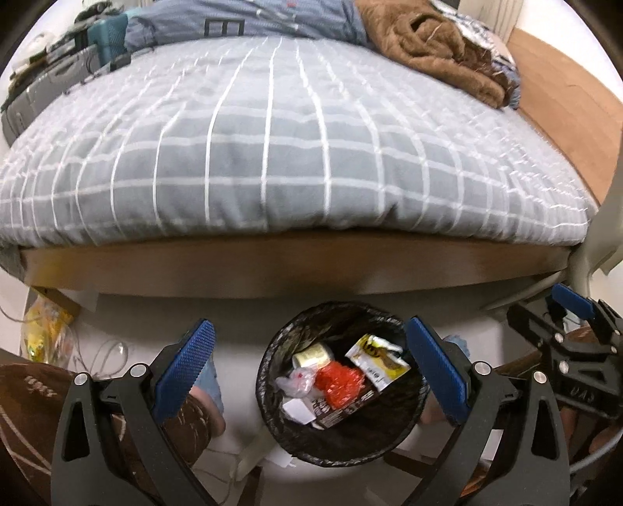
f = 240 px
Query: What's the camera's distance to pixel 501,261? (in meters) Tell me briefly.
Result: That's 0.359 meters.
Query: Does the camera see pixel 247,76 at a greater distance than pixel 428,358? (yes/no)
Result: yes
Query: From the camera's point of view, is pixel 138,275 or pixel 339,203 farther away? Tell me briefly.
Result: Pixel 138,275 is the more distant one.
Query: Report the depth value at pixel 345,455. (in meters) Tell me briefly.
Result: Estimated at 0.274 meters.
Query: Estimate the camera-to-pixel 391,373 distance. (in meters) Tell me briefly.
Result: 0.386 meters, roughly.
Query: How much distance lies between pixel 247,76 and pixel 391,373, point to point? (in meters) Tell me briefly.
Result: Looks like 0.528 meters.
